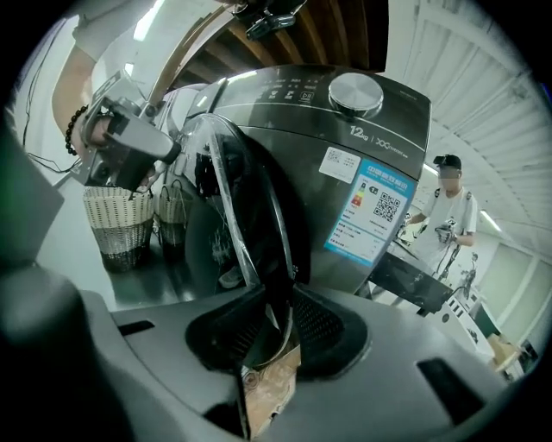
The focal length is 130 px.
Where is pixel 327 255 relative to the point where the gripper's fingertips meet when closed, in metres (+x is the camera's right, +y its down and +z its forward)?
(0.065, -0.011, 0.041)

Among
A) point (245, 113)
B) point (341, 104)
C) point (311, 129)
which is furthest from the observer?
point (245, 113)

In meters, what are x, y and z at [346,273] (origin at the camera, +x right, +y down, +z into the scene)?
(0.081, 0.064, 0.141)

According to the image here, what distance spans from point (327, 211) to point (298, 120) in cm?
12.3

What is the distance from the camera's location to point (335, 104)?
0.391ft

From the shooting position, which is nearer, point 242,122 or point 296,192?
point 296,192

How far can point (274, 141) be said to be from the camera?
0.163m

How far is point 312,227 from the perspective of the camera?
0.498 feet

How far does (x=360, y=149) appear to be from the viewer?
12.2cm

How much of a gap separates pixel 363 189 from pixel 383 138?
6.6 cm

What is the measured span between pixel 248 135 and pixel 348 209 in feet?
0.584

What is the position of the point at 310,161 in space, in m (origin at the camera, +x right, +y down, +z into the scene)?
(0.038, -0.069, 0.145)

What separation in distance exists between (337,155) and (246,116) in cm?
16.2

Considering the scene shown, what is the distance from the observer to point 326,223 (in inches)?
5.68

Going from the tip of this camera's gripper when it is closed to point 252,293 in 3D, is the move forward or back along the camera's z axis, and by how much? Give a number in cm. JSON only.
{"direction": "back", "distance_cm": 2.1}

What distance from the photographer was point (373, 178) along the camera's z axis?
0.119 metres

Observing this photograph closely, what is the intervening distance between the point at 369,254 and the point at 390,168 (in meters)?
0.098

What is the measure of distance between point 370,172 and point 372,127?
0.056 m

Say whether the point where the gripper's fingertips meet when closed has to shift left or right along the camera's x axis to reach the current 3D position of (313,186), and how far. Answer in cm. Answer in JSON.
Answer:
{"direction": "right", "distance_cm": 4.7}

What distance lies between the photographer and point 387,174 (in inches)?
4.44

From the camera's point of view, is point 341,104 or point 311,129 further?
point 311,129

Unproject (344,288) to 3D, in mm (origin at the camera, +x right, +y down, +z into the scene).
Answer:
(83, 87, 144)

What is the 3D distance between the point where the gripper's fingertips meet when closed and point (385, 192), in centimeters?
14.7

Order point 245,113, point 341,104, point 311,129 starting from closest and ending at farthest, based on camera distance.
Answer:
point 341,104, point 311,129, point 245,113

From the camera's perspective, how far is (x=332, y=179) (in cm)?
13.7

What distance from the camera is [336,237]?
141 millimetres
